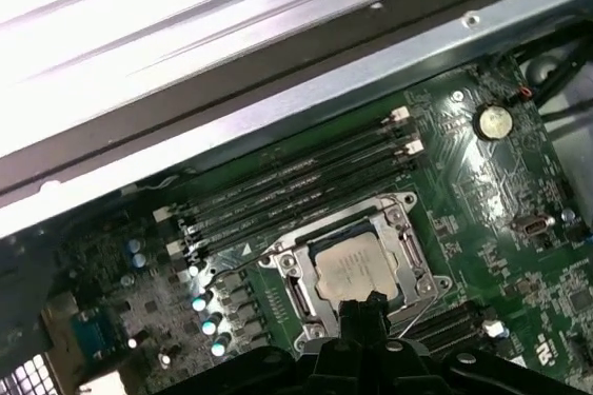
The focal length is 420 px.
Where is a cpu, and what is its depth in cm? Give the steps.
Pixel: (357, 268)
Endpoints: (316, 272), (395, 263)
Size in the image = √((395 - 316)² + (272 - 263)²) = 80 px
Actual size ≈ 4.7 cm
Depth = focal length · actual size / size in the image = 420 · 4.7 / 80 = 24.7 cm
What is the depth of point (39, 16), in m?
0.269
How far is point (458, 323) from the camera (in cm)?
25.2
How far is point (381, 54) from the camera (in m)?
0.105
